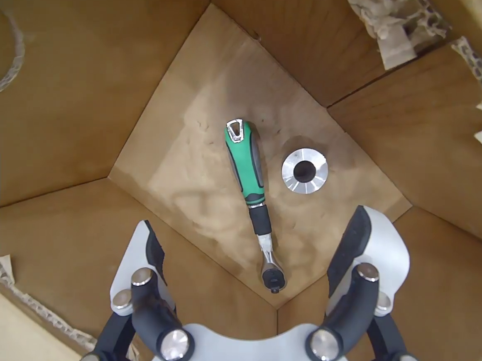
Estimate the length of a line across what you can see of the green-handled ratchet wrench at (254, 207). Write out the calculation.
True size ≈ 20.1 cm
Edge pixels: (236, 119), (273, 293)
Size in the image = √((273 - 236)² + (293 - 119)²) = 178 px
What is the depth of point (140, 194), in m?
0.247
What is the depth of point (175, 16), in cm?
14.8
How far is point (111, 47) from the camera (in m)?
0.126
